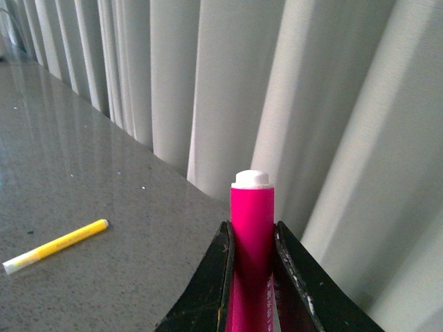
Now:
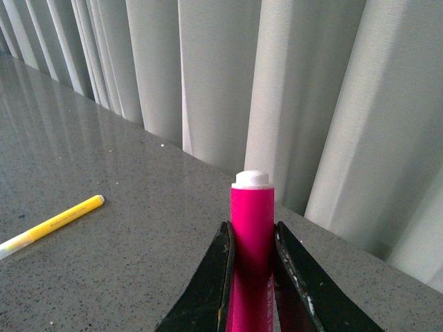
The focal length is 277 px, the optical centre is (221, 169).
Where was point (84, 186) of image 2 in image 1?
[91, 207]
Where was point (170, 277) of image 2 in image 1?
[160, 309]
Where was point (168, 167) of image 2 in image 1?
[171, 196]
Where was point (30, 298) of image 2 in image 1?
[31, 317]
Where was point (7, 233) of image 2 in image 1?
[16, 248]
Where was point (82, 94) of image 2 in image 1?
[98, 110]
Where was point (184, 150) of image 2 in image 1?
[188, 179]
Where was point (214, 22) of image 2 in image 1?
[227, 75]
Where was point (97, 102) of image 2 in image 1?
[112, 120]
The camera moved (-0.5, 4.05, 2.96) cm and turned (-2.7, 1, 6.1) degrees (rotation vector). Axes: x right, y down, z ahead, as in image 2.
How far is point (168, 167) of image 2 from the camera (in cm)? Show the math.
In image 1: (171, 196)
Lens distortion: small
Without the rotation = (171, 196) rotated by (2.7, -1, -6.1) degrees = (169, 188)
Parallax in y = 188 - 167 = 21 px
Pixels from centre = 188 - 169 = 19 px
Depth = (focal length * move down - pixels from centre * move ahead) / parallax = (277 * 4.05 - 19 * 2.96) / 21 = (1121.85 - 56.24) / 21 = 1065.61 / 21 = 50.7 cm
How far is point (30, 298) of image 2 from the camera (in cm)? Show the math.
In image 1: (31, 317)
Lens distortion: small
Without the rotation = (31, 317) rotated by (2.7, -1, -6.1) degrees = (45, 321)
Parallax in y = 321 - 298 = 23 px
Pixels from centre = 321 - 169 = 152 px
Depth = (focal length * move down - pixels from centre * move ahead) / parallax = (277 * 4.05 - 152 * 2.96) / 23 = (1121.85 - 449.92) / 23 = 671.93 / 23 = 29.2 cm
